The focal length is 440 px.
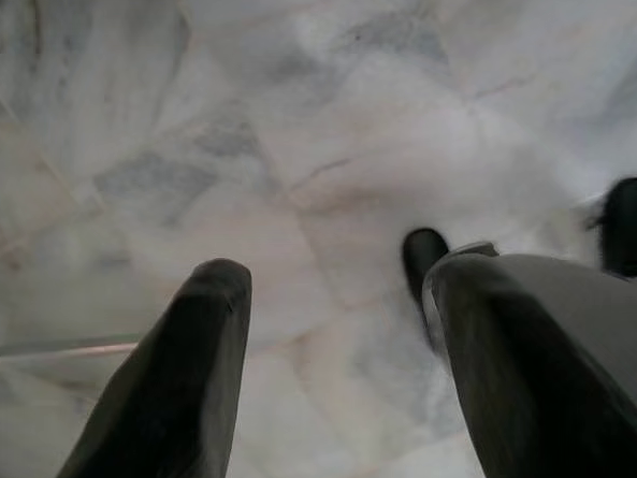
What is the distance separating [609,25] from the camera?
21.75 inches

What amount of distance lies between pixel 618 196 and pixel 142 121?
682 mm

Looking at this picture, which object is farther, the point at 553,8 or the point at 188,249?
the point at 188,249

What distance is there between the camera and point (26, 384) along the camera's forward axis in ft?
2.683

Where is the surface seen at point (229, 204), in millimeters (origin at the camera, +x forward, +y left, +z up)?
(655, 134, 51)

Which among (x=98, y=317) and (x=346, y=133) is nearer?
(x=346, y=133)

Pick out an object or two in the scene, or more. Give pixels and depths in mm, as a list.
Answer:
- white marble floor (290,114): 617 mm

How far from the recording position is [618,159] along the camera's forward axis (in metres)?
0.575

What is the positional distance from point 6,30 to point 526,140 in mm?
786

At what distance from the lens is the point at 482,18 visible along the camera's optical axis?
566 millimetres

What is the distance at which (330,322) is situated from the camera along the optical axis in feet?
2.159

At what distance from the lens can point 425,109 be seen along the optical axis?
1.940 ft

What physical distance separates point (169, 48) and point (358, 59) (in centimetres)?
27.4

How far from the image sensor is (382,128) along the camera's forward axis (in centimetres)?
60.3

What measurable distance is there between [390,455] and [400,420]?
0.212ft

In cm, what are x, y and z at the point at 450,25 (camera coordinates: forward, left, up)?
(57.1, -17.4, 28.1)

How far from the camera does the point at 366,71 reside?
23.33 inches
